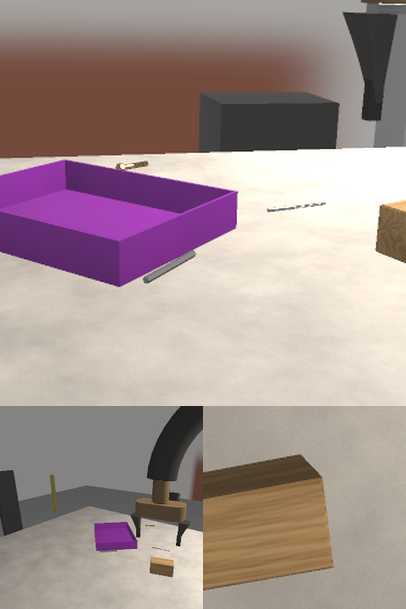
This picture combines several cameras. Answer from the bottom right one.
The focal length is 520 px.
- Please tell me the depth of the block at x=232, y=526 as seen from the camera. Tell me briefly.
- The block at x=232, y=526 lies at roughly 6.7in from the camera.
- Compute the depth of the spot at pixel x=349, y=577 in camera coordinates. Use a full sentence.
- The camera sees the spot at pixel x=349, y=577 at a depth of 8.9in.
- I want to know how far the spot at pixel x=349, y=577 is from the block at x=232, y=526. Use a full sentence.
- The straight-line distance between the spot at pixel x=349, y=577 and the block at x=232, y=526 is 2.9in.
- The spot at pixel x=315, y=548 is how far from the spot at pixel x=368, y=418? Use a full sentence.
- Between the spot at pixel x=368, y=418 and the spot at pixel x=315, y=548, the distance is 2.3in.
- Of the spot at pixel x=368, y=418 and the spot at pixel x=315, y=548, which lies nearer to the camera? Use a full sentence.
- Of the spot at pixel x=368, y=418 and the spot at pixel x=315, y=548, the one in front from the camera's view is the spot at pixel x=315, y=548.
- What's the distance to the spot at pixel x=279, y=527 from the camera position? Use a full sentence.
- Seen from the camera, the spot at pixel x=279, y=527 lies at a depth of 6.8in.
